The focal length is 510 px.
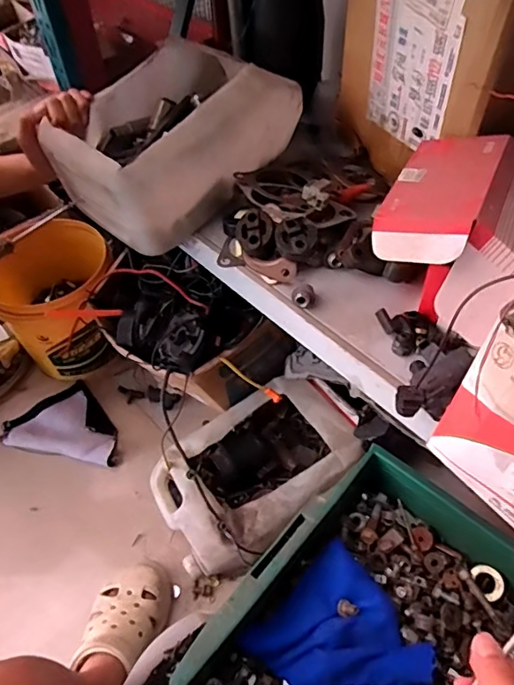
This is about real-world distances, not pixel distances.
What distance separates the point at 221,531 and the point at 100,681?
250 mm

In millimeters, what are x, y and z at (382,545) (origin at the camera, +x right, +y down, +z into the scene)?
(159, 257, 648)

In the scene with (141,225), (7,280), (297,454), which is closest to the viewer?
(141,225)

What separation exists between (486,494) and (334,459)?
1.289ft

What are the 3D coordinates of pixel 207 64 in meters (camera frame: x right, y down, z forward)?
(-0.082, -0.456, 0.839)

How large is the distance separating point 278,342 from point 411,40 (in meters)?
0.495

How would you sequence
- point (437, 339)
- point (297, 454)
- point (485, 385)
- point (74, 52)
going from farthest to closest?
point (297, 454) > point (74, 52) > point (437, 339) > point (485, 385)

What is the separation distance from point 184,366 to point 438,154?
18.76 inches

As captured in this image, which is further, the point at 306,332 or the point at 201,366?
the point at 201,366

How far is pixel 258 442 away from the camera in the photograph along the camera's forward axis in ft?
3.047

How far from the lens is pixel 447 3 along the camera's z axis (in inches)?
20.62

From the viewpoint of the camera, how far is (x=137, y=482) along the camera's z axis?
3.328 feet

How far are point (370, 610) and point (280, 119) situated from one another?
0.649m

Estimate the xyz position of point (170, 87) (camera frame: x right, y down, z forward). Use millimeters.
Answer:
(-139, -412, 828)

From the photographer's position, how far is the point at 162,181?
2.078ft

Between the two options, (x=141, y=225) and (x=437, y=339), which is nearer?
(x=437, y=339)

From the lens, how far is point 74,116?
0.700 m

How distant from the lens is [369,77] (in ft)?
2.224

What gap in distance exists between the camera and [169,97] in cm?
83.8

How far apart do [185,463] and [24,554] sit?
0.370 m

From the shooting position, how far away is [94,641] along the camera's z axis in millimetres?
735

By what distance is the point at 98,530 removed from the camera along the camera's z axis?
3.219ft

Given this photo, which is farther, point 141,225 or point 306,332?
point 141,225
